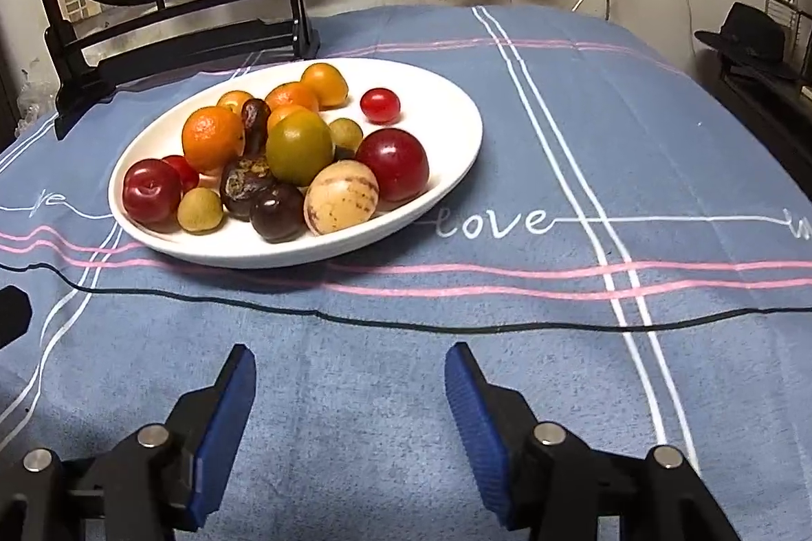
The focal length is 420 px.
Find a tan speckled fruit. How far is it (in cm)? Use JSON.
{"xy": [341, 205], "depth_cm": 19.6}
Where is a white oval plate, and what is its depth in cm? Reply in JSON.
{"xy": [449, 126], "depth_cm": 27.3}
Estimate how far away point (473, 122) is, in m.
0.25
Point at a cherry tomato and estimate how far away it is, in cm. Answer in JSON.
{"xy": [380, 104], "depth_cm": 29.5}
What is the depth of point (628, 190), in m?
0.21
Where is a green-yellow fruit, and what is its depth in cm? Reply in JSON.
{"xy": [299, 147], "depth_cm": 21.3}
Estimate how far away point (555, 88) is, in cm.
31.5
